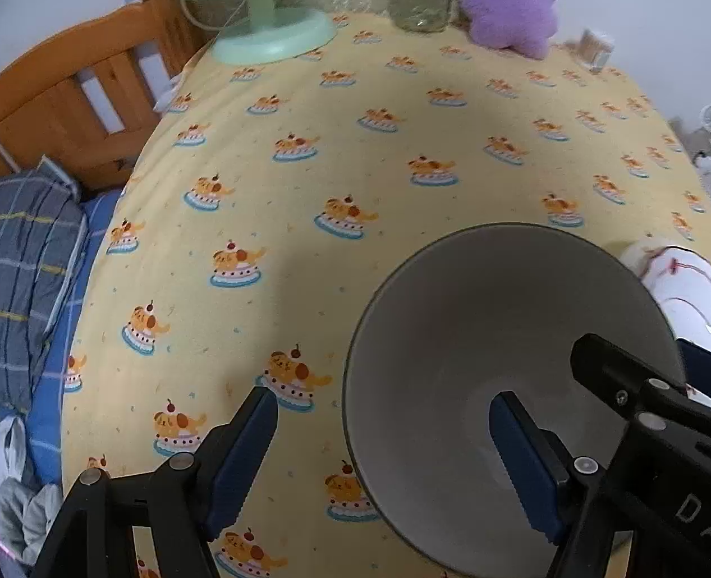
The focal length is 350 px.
Would the point at 142,453 be more than 90 millimetres from the camera in this shot? (Y/N)
Y
Who's closer to the camera, the point at 99,343 or the point at 443,263?
the point at 443,263
distance from camera to the point at 399,220? Roughly is fine.
241 millimetres
